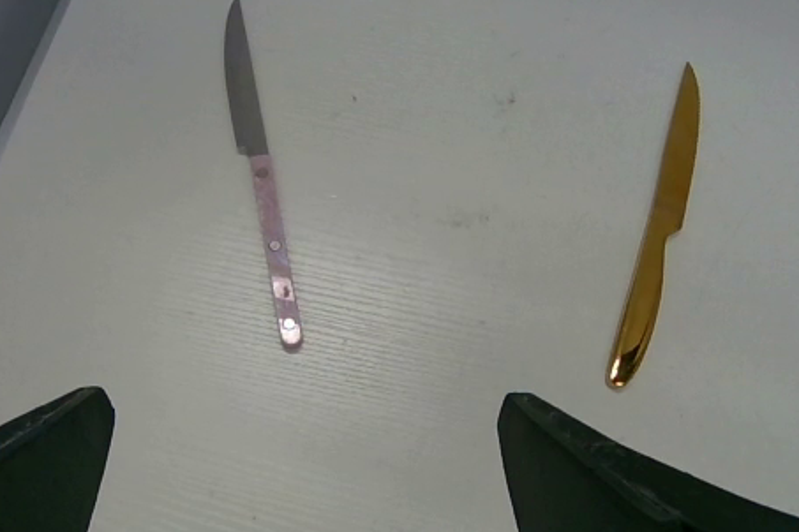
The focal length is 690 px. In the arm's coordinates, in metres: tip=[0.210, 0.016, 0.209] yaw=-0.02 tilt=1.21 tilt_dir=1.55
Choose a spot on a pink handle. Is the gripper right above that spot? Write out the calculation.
Pink handle: at (261, 184)
Where the gripper would land: (316, 494)
Error right in the picture ≈ -0.033 m
Error up in the picture ≈ 0.172 m
Picture right, in the arm's axes = (cos(yaw), sin(yaw)) = (cos(-0.02), sin(-0.02)) = (1.000, -0.020)
Picture up, in the arm's axes = (-sin(yaw), cos(yaw)) = (0.020, 1.000)
Move = error right × picture right + error up × picture up = -0.033 × (1.000, -0.020) + 0.172 × (0.020, 1.000) = (-0.030, 0.173) m
Goal = tip + move = (0.210, 0.016) + (-0.030, 0.173) = (0.180, 0.189) m
Distance to move = √((-0.030)² + 0.173²) = 0.176 m
Lined up (within 0.02 m)? 0.176 ≥ 0.02, so no
